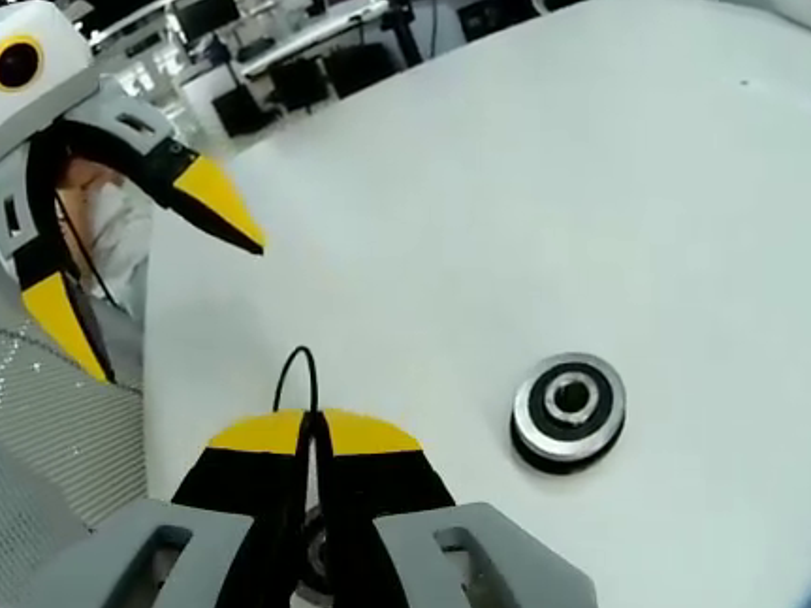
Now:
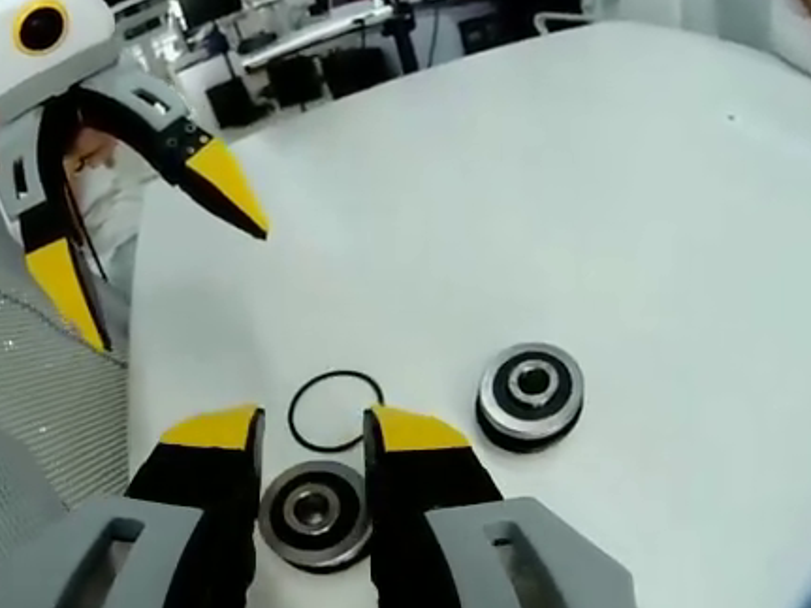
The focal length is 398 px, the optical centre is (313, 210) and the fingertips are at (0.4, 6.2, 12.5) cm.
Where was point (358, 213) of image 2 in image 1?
[369, 217]
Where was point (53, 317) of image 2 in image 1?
[60, 351]
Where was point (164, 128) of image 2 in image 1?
[149, 152]
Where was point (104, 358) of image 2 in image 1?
[118, 385]
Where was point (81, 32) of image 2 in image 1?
[58, 65]
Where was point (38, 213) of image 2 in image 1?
[31, 250]
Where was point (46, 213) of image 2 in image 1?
[39, 249]
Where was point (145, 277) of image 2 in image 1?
[156, 299]
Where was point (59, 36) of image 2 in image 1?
[35, 71]
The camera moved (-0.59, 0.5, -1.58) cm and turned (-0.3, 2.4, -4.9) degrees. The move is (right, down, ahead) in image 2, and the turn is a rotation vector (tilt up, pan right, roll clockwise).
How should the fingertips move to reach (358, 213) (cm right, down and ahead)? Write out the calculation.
Match in image 1: (369, 217)
Lens distortion: small
Without the rotation = (369, 217) rotated by (0.3, -2.4, 4.9) degrees = (351, 219)
Shift in x = 351 - 358 = -7 px, too small to triangulate
Estimated depth ≈ 29.8 cm
Right of the camera = (x - centre x) × depth / focal length = (358 - 313) × 29.8 / 398 = 3.4 cm
Down from the camera = (y - centre y) × depth / focal length = (213 - 210) × 29.8 / 398 = 0.2 cm
From the fingertips = (right, down, depth) - fingertips = (3.4, 0.2, 29.8) - (0.4, 6.2, 12.5) = (3.0, -6.0, 17.3) cm
Is that point where the fingertips would close? no
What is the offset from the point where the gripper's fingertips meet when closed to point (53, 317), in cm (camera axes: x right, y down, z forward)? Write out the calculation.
Match in image 1: (60, 351)
Lens distortion: too large to triangulate
Estimated depth ≈ 21.4 cm
Right of the camera ≈ -17.0 cm
Down from the camera ≈ 7.0 cm
From the fingertips = (right, down, depth) - fingertips = (-17.0, 7.0, 21.4) - (0.4, 6.2, 12.5) = (-17.4, 0.8, 8.9) cm
Is that point where the fingertips would close? no
